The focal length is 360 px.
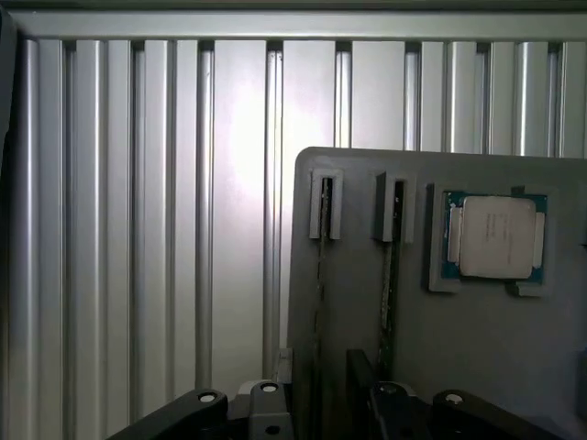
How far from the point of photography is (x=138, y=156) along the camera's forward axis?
20.9 cm

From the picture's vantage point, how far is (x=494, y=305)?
19.8 cm

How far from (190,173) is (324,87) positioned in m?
0.091

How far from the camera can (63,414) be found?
0.689 ft

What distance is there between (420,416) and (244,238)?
0.452ft

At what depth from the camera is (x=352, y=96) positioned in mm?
206

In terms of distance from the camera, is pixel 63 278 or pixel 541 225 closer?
pixel 541 225

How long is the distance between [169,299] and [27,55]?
0.164 m

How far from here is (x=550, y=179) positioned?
0.646 feet

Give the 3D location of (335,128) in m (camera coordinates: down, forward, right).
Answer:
(-0.055, 0.207, 0.024)

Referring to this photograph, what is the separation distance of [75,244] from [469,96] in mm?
243

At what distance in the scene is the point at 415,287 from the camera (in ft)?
0.654

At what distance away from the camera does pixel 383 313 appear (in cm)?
19.8

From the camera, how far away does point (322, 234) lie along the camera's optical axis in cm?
17.6

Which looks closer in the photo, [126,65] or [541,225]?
[541,225]

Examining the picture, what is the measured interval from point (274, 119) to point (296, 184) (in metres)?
0.041

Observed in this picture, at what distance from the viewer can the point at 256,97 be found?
0.207 metres

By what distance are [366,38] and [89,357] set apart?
0.807 ft

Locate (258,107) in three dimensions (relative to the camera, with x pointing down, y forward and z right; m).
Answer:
(-0.067, 0.207, -0.020)

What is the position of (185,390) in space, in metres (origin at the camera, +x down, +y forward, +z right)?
(0.097, 0.209, -0.062)
